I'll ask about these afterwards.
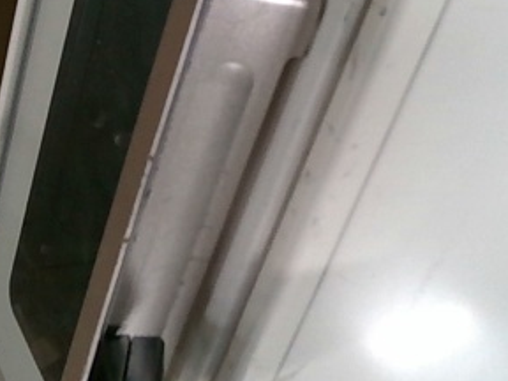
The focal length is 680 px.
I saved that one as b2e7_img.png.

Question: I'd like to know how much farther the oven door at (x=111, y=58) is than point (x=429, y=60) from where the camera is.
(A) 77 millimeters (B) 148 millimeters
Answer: A

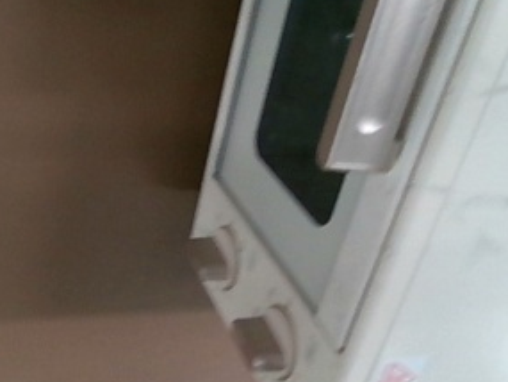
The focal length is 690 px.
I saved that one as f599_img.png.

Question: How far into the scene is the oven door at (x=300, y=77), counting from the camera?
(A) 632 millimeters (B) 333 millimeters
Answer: B

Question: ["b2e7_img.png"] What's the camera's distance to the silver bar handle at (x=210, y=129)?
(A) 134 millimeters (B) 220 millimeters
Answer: A

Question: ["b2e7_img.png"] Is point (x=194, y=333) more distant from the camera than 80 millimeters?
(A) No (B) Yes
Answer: B

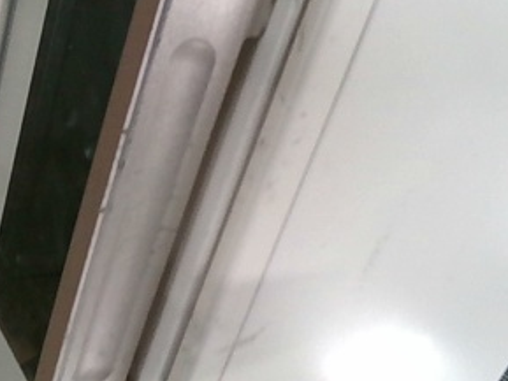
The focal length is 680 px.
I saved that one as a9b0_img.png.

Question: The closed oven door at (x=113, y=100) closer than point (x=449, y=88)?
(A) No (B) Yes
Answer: B

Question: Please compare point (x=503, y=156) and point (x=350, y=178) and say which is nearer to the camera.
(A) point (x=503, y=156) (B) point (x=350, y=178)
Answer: B

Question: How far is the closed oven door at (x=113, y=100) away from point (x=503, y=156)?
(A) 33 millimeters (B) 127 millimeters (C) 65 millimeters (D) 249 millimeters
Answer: B

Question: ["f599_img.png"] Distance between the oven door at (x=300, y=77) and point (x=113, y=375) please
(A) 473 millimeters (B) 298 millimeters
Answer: B

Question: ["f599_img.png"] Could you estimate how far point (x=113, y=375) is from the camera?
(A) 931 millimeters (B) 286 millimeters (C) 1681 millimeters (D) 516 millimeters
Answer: D

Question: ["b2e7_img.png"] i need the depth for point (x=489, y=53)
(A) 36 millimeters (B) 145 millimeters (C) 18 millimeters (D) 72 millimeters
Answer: B

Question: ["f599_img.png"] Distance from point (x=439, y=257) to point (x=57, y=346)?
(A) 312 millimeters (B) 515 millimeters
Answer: A

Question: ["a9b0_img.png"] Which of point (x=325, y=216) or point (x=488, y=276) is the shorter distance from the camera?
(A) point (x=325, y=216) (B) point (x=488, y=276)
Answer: A

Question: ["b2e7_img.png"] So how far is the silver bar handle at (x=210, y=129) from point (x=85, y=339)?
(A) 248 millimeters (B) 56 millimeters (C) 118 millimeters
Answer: B

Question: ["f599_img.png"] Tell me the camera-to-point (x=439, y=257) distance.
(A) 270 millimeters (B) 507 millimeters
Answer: A

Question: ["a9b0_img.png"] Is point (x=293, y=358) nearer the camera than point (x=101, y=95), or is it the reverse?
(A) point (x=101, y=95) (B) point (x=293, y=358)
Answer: B

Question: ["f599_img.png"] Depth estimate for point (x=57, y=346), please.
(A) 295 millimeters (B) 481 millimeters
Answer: B

